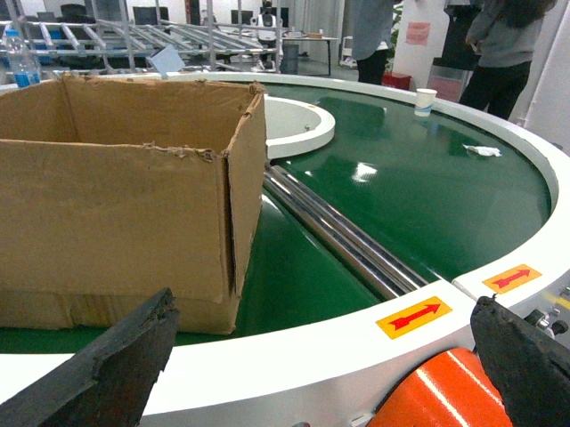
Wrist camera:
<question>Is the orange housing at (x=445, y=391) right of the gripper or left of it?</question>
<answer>right</answer>
